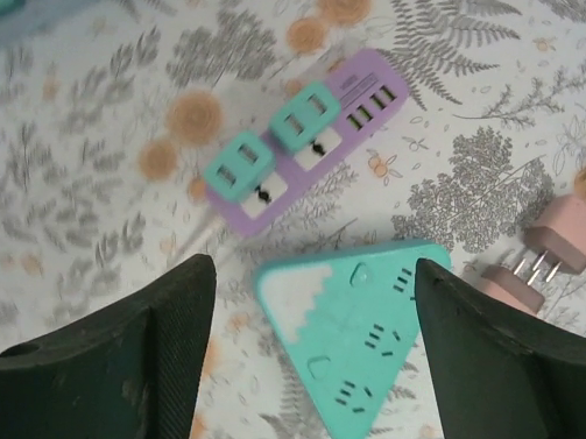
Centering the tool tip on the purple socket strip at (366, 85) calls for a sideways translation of 3.7 cm to the right.
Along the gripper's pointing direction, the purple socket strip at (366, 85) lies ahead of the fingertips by 19.1 cm.
